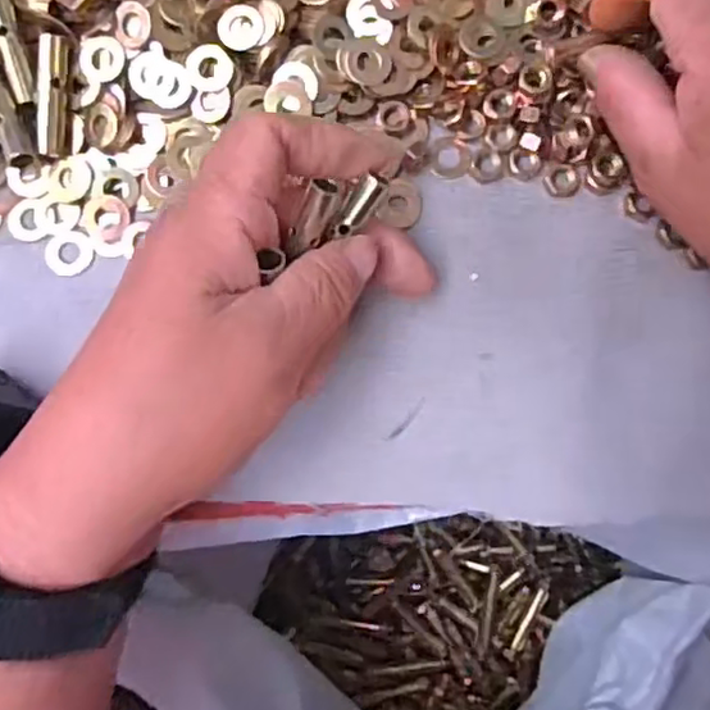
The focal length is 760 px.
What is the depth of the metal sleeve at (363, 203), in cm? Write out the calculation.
Edge pixels: (377, 175), (340, 238)
True span ≈ 2.3 cm
Span in pixels = √((377 - 340)² + (238 - 175)²) = 73 px
Distance from the camera = focal length · true span / span in pixels = 760 · 2.3 / 73 = 23.9 cm
